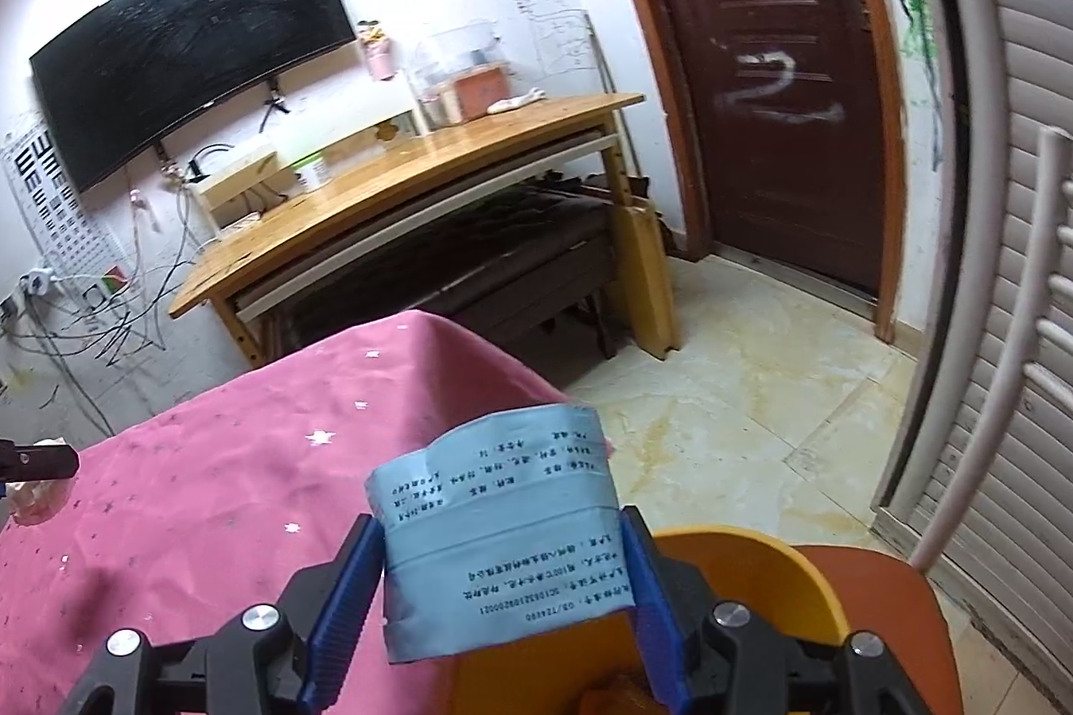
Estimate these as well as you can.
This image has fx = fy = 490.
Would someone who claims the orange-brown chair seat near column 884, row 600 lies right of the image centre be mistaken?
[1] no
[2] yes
1
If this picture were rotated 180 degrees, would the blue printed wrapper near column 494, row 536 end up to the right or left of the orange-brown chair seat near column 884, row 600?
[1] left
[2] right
2
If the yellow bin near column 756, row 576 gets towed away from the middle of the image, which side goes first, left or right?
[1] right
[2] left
1
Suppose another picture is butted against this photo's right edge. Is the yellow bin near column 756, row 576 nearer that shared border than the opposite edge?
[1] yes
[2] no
1
